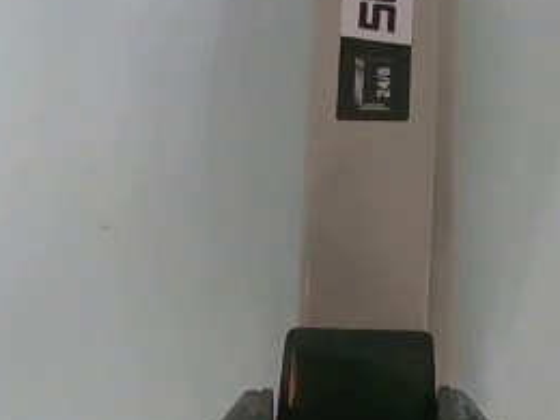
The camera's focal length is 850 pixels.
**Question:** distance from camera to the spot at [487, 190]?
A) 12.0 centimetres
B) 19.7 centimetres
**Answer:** B

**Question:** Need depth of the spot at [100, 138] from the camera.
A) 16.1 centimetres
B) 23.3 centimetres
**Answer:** B

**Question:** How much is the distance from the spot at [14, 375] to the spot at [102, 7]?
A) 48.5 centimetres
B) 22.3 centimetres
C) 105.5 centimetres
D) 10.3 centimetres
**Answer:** D

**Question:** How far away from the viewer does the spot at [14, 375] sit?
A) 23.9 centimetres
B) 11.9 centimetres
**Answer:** A

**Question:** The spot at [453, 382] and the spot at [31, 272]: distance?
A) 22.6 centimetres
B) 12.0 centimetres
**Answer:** B

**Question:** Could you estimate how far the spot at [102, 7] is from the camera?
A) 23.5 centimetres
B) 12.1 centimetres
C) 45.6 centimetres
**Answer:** A

